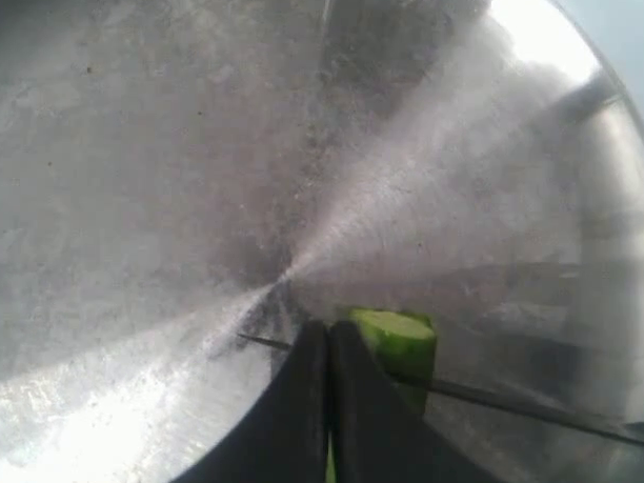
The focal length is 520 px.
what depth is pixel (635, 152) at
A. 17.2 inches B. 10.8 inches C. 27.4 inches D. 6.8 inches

D

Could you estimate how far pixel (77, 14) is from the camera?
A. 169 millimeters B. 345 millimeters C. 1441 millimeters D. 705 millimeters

A

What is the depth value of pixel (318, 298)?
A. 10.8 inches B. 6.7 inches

B

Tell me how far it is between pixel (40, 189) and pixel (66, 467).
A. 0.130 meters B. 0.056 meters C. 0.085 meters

C

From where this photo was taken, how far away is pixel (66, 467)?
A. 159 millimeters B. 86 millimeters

A

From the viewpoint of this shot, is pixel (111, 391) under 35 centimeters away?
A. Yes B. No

A

